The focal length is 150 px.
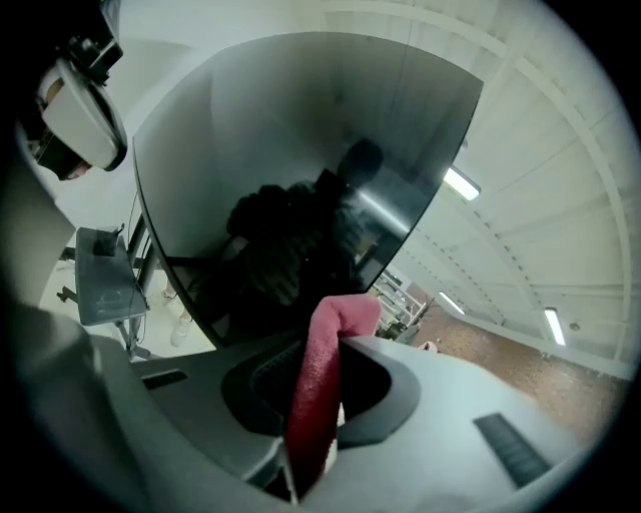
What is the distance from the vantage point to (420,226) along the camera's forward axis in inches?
107.18

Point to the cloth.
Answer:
(318, 392)
